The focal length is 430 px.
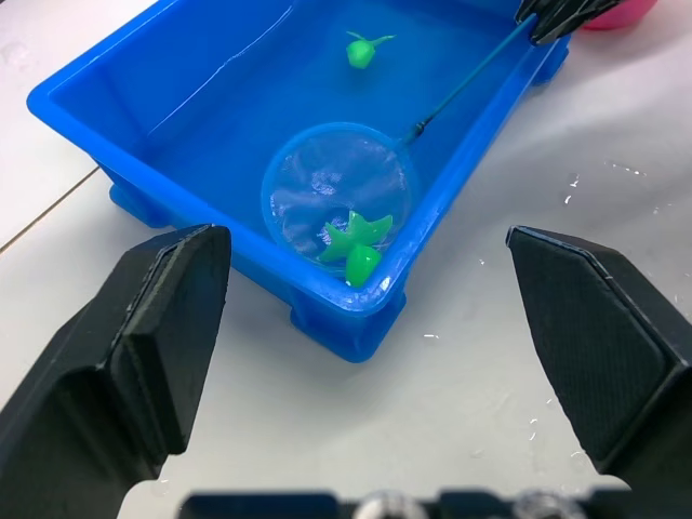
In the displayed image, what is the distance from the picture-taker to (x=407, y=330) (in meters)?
0.237

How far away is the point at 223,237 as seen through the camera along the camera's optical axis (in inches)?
3.68

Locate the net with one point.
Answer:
(337,194)

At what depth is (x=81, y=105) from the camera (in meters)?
0.226

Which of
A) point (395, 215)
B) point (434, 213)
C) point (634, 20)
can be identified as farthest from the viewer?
point (634, 20)

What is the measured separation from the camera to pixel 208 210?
17.6cm

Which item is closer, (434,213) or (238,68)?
(434,213)

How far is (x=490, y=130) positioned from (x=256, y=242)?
123 millimetres

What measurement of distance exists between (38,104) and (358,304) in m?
0.187

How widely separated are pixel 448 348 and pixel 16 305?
9.98 inches

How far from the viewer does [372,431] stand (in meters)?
0.215

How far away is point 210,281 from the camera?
3.27 inches

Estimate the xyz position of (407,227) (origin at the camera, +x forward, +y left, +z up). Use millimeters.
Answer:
(176, -26, 13)

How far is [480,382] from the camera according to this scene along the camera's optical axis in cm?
22.4

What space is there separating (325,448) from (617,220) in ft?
0.747

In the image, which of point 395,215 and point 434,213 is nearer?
point 434,213

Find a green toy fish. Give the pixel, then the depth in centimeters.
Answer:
[358,239], 22.4 centimeters

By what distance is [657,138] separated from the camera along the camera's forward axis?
11.74 inches

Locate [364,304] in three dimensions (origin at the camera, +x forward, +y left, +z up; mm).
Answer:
(159, -8, -17)
